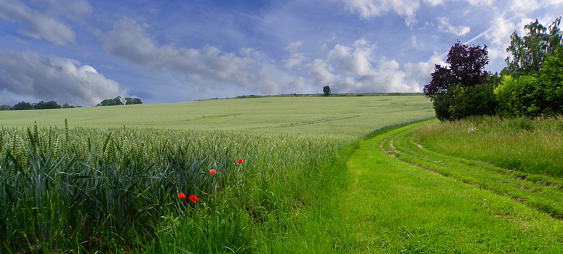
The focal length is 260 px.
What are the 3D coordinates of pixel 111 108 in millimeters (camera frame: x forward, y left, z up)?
(50188, 33283, 3632)

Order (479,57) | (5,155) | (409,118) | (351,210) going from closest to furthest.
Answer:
(5,155)
(351,210)
(479,57)
(409,118)

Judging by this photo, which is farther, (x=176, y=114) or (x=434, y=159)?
(x=176, y=114)

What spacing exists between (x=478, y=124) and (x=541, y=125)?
10.6 feet

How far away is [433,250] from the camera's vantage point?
9.60ft

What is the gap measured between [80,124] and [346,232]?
102ft

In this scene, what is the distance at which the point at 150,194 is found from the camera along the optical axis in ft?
9.71

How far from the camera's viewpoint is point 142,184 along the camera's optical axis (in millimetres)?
3209

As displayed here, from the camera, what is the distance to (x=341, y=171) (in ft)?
21.7

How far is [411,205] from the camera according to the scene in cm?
430

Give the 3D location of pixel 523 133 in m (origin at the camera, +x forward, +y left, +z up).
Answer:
(9.92, -9.37, -0.27)

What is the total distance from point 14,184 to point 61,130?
14370mm

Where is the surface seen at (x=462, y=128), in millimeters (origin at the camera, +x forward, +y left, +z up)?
(13742, -9713, -95)

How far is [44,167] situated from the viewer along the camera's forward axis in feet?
7.35

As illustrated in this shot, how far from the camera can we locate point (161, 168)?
3289mm

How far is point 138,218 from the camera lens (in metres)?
2.80

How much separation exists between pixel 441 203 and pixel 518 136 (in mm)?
8062

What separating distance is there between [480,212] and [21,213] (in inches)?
224

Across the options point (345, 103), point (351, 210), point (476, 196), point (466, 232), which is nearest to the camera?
point (466, 232)

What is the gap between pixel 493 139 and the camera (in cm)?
1020

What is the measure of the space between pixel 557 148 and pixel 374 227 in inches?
314

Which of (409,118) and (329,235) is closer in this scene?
(329,235)

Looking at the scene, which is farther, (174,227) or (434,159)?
(434,159)
